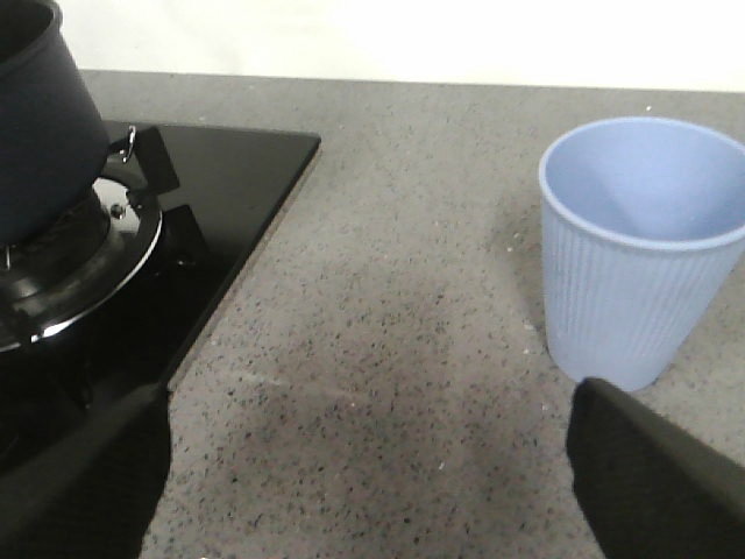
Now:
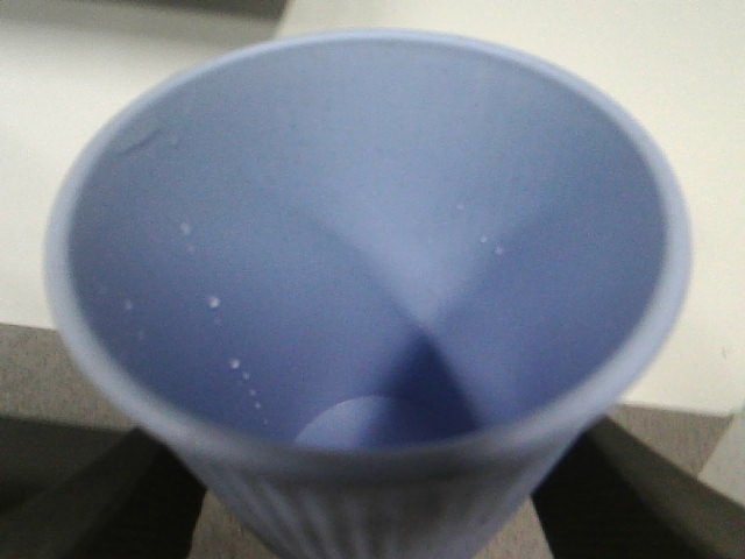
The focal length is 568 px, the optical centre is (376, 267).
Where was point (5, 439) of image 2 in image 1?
[205, 139]
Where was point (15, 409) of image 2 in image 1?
[211, 125]
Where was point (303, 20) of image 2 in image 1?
out of view
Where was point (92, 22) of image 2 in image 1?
out of view
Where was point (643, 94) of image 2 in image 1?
out of view
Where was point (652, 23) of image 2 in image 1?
out of view
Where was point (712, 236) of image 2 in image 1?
out of view
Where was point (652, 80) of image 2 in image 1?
out of view
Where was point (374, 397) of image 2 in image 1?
out of view
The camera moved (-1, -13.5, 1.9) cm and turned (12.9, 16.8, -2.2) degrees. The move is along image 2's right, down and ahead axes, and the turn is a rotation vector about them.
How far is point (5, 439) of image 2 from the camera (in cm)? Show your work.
Match in image 1: (205, 139)
Lens distortion: small
Without the rotation = (205, 139) rotated by (-12.9, -16.8, 2.2) degrees = (11, 250)
Parallax in y = 250 - 439 = -189 px
Pixels from centre = 250 - 267 = -17 px
Depth = (focal length * move down - pixels from centre * move ahead) / parallax = (568 * (-13.5) - (-17) * 1.9) / (-189) = (-7668 - (-32.3)) / (-189) = -7635.7 / (-189) = 40.4 cm
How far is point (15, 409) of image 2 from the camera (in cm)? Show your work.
Match in image 1: (211, 125)
Lens distortion: small
Without the rotation = (211, 125) rotated by (-12.9, -16.8, 2.2) degrees = (21, 236)
Parallax in y = 236 - 409 = -173 px
Pixels from centre = 236 - 267 = -31 px
Depth = (focal length * move down - pixels from centre * move ahead) / parallax = (568 * (-13.5) - (-31) * 1.9) / (-173) = (-7668 - (-58.9)) / (-173) = -7609.1 / (-173) = 44.0 cm
